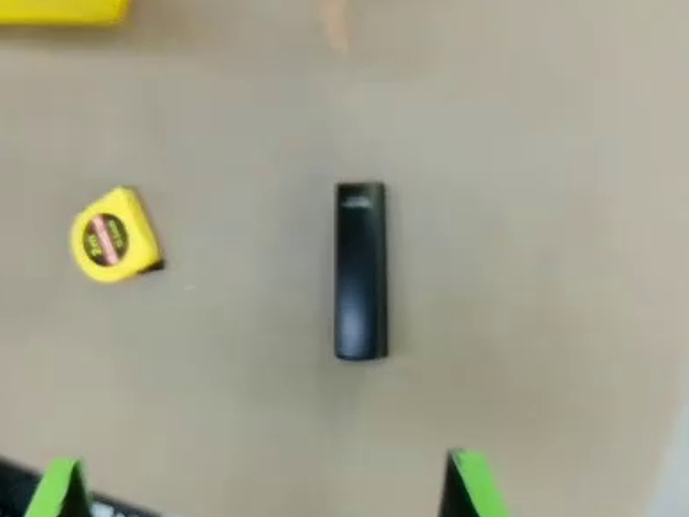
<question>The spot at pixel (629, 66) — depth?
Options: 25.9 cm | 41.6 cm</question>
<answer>41.6 cm</answer>
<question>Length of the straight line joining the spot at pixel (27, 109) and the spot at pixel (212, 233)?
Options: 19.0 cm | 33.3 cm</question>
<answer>19.0 cm</answer>
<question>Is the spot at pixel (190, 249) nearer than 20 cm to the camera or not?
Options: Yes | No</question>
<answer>No</answer>
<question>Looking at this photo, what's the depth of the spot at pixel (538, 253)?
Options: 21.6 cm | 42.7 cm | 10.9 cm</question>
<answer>42.7 cm</answer>
